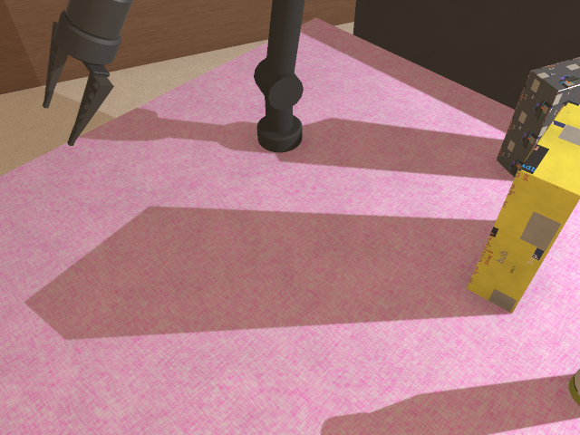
depth at the box near (532, 213)	57.6 centimeters
lens-to-surface at (567, 151) distance	57.2 centimeters
the surface at (283, 86) range from camera	82.4 centimeters
nearest pick (the surface at (126, 80), the surface at (517, 125))	the surface at (517, 125)
depth reading for the surface at (142, 9)	252.5 centimeters
the surface at (524, 269) depth (from camera)	63.4 centimeters
the surface at (66, 216) depth value	82.5 centimeters
